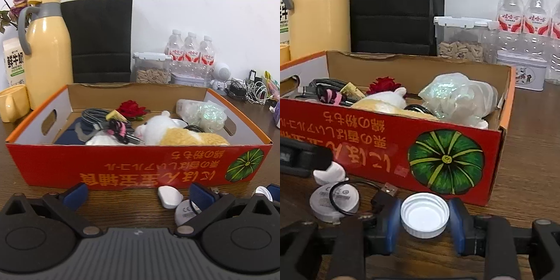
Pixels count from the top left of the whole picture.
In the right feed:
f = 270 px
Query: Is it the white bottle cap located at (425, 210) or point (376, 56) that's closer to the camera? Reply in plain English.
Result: Of point (376, 56) and the white bottle cap located at (425, 210), the one nearer the lens is the white bottle cap located at (425, 210).
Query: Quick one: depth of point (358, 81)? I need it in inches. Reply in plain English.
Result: Measured from the camera, point (358, 81) is 18.0 in away.
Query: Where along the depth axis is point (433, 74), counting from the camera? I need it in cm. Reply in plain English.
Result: The depth of point (433, 74) is 40.9 cm.
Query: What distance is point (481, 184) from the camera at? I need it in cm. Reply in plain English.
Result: Point (481, 184) lies at roughly 20.0 cm from the camera.
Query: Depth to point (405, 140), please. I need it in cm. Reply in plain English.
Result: Looking through the camera, point (405, 140) is about 20.4 cm away.
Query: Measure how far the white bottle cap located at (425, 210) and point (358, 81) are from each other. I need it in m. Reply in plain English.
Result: The Euclidean distance from the white bottle cap located at (425, 210) to point (358, 81) measures 0.373 m.
